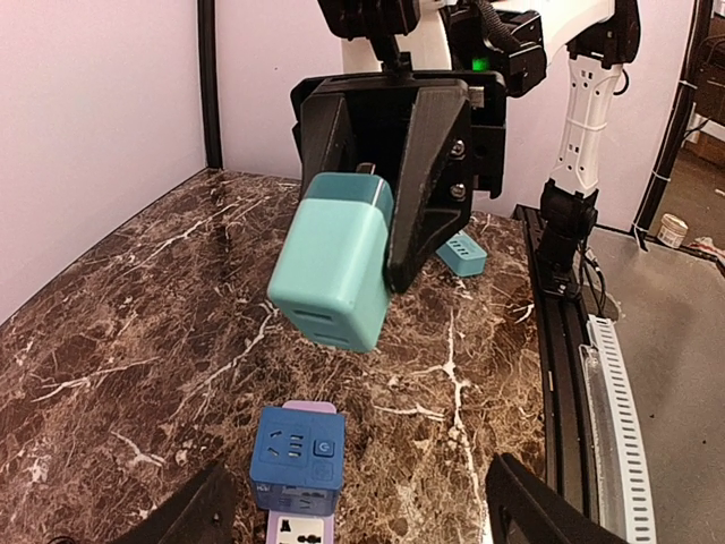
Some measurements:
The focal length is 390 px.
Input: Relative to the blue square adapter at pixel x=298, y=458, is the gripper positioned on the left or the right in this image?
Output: right
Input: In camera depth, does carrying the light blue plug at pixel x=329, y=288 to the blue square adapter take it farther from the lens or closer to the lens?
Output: farther
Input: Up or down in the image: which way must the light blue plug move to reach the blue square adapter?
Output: down
